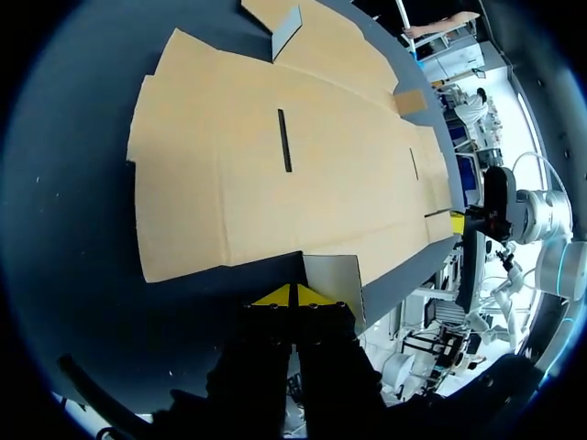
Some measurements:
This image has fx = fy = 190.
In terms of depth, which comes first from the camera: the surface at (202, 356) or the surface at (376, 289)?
The surface at (202, 356).

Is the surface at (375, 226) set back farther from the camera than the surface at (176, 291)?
Yes.

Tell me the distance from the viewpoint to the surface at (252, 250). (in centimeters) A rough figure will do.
9 cm.

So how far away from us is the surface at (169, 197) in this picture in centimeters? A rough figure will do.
7 cm.

